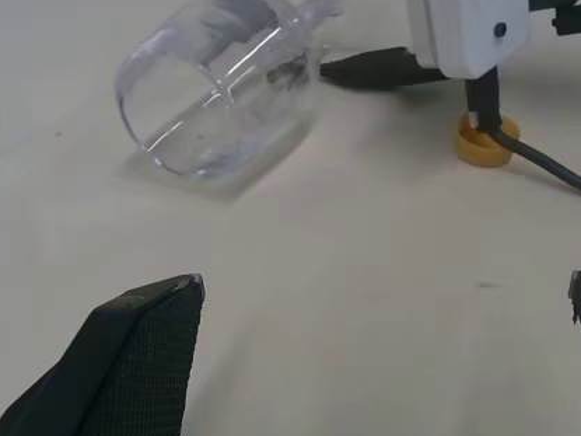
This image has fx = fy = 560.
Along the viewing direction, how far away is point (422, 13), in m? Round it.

0.20 meters.

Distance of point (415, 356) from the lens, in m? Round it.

0.17 meters.

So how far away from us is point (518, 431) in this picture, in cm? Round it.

15 centimeters.

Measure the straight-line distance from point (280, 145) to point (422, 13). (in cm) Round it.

10 centimeters.

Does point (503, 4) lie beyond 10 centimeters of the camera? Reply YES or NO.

YES.

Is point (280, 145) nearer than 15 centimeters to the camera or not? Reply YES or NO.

NO.

